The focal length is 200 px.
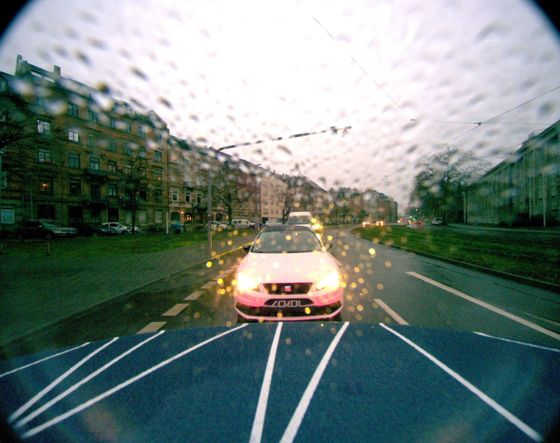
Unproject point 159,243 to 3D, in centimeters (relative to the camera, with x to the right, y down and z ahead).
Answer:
(-919, 145, 1484)

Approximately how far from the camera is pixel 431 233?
1956 centimetres

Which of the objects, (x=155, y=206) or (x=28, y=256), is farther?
(x=155, y=206)

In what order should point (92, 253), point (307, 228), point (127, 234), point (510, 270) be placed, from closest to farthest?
1. point (510, 270)
2. point (92, 253)
3. point (307, 228)
4. point (127, 234)

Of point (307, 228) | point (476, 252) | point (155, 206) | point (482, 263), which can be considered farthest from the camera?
point (155, 206)

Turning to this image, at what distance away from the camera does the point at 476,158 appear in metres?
39.1

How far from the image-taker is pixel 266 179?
6046cm

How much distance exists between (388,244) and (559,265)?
19.7 feet

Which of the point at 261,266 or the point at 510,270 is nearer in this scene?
the point at 261,266

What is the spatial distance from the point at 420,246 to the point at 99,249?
59.4ft

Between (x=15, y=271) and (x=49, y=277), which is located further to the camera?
(x=15, y=271)

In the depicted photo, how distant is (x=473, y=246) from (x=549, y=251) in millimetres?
2471

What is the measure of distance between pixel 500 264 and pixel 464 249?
383 cm

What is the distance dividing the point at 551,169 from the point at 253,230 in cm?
3997

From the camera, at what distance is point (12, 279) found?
18.4 ft

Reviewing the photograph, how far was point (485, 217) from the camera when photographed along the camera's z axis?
1976 inches

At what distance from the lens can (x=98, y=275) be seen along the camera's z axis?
610 centimetres

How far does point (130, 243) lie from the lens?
47.8 feet

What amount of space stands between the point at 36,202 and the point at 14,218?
247 centimetres

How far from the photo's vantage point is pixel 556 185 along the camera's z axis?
23.1 meters

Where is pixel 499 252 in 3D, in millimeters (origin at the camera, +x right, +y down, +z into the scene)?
(9300, 1247, 8377)

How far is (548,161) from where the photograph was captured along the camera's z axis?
1010 inches

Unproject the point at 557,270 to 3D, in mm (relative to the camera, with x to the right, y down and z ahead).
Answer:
(7941, 1330, 5645)
